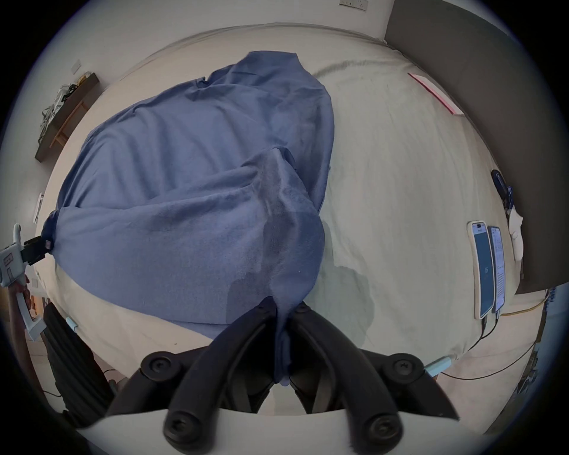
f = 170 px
The offset in depth of point column 226, row 103 relative to point column 387, row 212 is 0.035 metres.
The real-world distance between point column 217, row 313 and point column 387, row 212 is approximately 0.187 metres.
The actual distance between point column 346, row 179 and point column 203, row 121 is close to 0.196 metres.
Point column 203, row 121 is at a depth of 0.179 metres.
Between point column 186, row 99 and point column 217, row 313, the one that lies farther from the camera is point column 186, row 99.
Point column 346, row 179 sits 0.159 metres from the camera.
From the viewpoint of this photo, point column 422, row 203 is 0.154 metres away.
